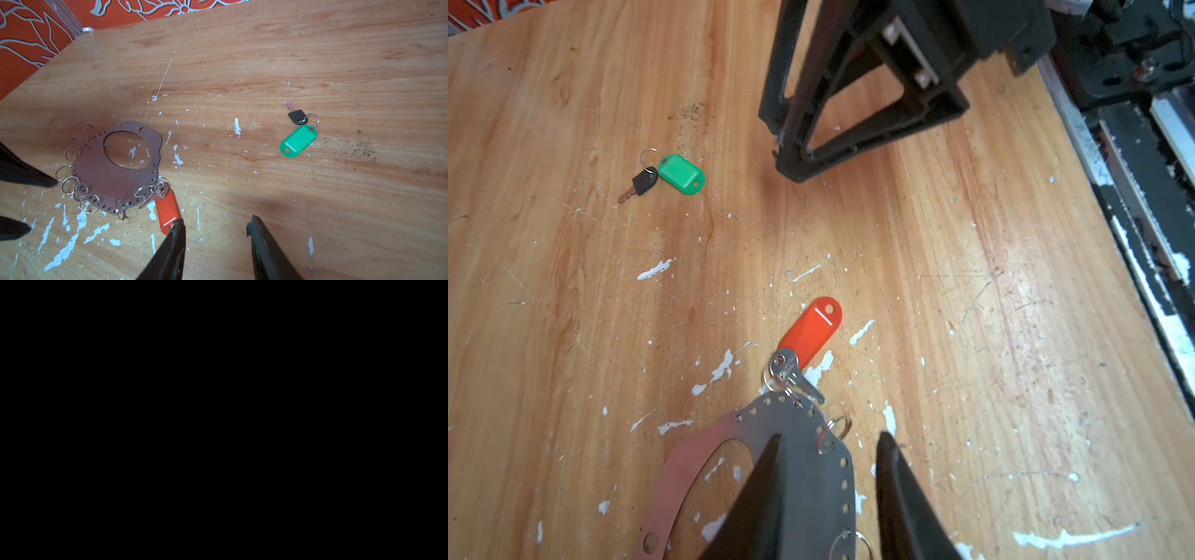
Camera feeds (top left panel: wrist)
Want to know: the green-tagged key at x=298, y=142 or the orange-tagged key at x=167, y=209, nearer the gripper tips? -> Relative to the fingertips, the closer of the green-tagged key at x=298, y=142 and the orange-tagged key at x=167, y=209 is the orange-tagged key.
